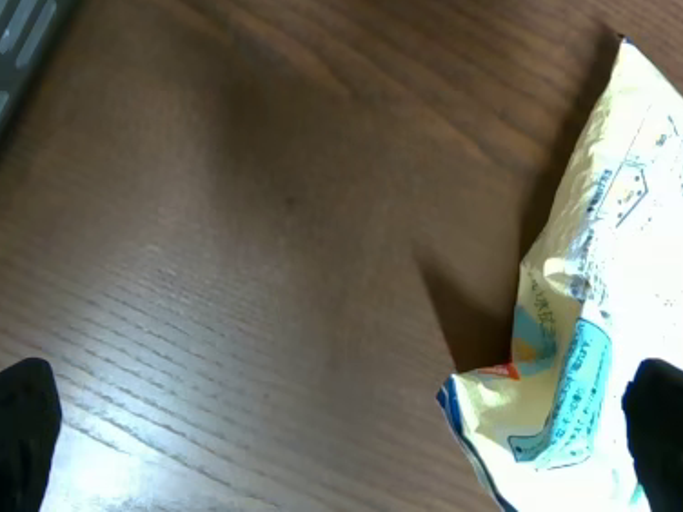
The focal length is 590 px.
Which way must the camera pan, right or left, for the yellow-white pouch to arrive at the middle of the frame? Format: JSON
=> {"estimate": "right"}
Swiping the yellow-white pouch toward the gripper: right or left, from the camera's view? Format: JSON
=> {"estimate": "left"}
